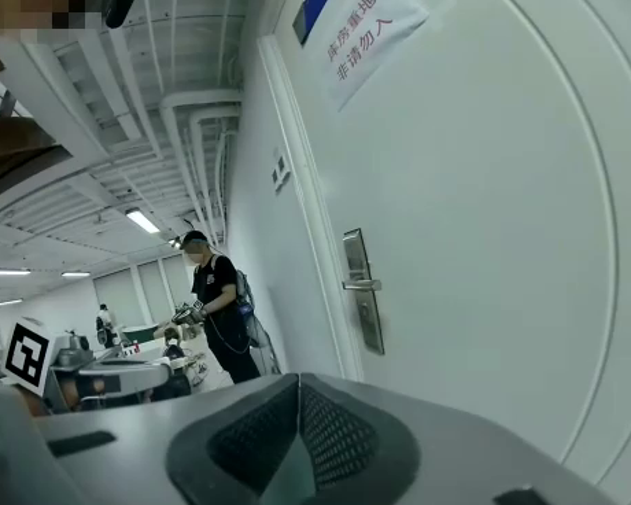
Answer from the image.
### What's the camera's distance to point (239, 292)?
151.6 centimeters

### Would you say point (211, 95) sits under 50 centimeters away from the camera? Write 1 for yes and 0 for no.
0

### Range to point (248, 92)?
102.9 centimeters

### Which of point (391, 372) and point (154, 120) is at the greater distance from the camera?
Point (154, 120)

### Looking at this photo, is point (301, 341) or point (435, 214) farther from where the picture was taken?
Point (301, 341)

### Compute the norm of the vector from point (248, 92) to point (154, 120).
74.4 centimeters

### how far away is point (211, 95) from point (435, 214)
143.8 centimeters

